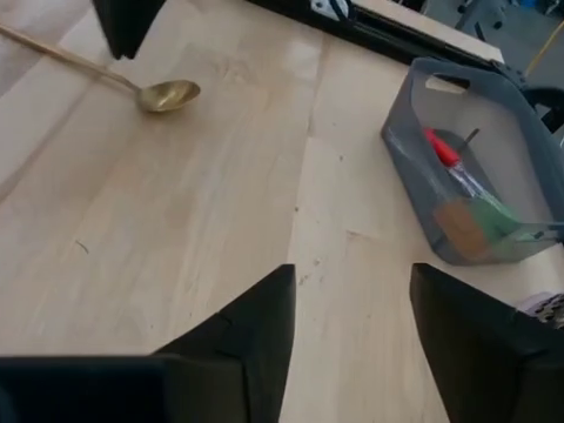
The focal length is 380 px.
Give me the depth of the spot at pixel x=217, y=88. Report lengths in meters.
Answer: 0.375 m
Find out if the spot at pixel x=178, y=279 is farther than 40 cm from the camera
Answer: no
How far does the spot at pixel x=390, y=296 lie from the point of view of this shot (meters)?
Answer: 0.290 m
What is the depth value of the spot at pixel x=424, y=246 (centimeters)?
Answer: 33.1 cm
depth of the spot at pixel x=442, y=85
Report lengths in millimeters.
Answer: 396 mm
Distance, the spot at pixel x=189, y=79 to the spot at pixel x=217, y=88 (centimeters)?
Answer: 2.7 cm
